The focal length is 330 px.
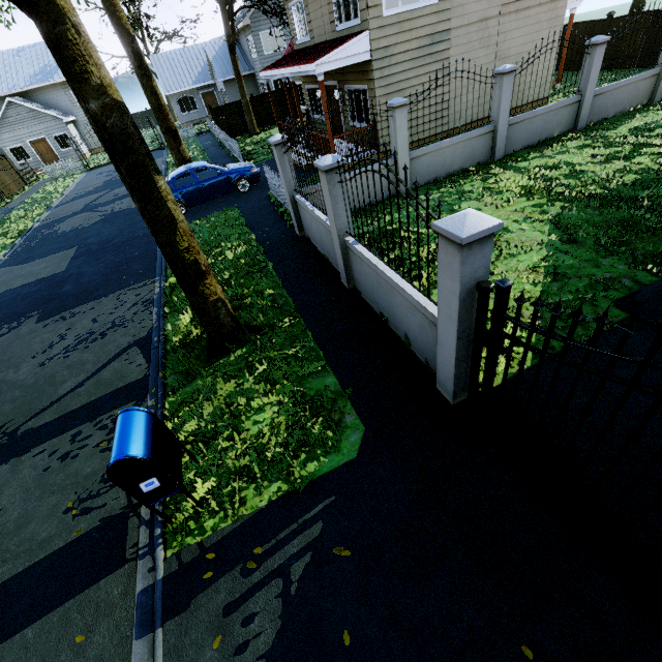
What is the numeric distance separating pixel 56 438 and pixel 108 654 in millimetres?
3631

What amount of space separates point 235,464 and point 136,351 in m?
4.19

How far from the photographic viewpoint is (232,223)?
1103 centimetres

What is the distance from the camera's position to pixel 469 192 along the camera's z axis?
9023 mm

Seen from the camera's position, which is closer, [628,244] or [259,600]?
[259,600]

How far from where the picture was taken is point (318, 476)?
409 centimetres

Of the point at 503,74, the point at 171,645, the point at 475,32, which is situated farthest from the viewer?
the point at 475,32

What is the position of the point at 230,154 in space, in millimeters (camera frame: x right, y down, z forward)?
(-6313, -11039, 20719)

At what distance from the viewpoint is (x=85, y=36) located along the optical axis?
3.76 m

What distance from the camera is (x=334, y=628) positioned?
299 cm

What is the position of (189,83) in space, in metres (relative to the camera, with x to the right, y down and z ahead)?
(-15.08, -26.45, 35.34)

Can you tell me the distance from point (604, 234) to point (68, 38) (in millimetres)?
8653

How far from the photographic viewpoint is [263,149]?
19.4 m

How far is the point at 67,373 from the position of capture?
6895 millimetres

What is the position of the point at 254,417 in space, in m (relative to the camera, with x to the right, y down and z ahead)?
(-1.14, 1.30, 4.98)

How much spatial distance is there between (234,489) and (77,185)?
29384 millimetres

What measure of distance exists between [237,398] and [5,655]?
3.49m

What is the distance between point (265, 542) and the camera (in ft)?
12.0

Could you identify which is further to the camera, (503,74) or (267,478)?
(503,74)

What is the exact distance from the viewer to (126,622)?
11.3ft

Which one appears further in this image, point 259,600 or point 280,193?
point 280,193

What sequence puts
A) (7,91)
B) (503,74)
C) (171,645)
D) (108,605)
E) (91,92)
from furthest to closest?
1. (7,91)
2. (503,74)
3. (91,92)
4. (108,605)
5. (171,645)

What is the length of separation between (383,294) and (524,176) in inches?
267
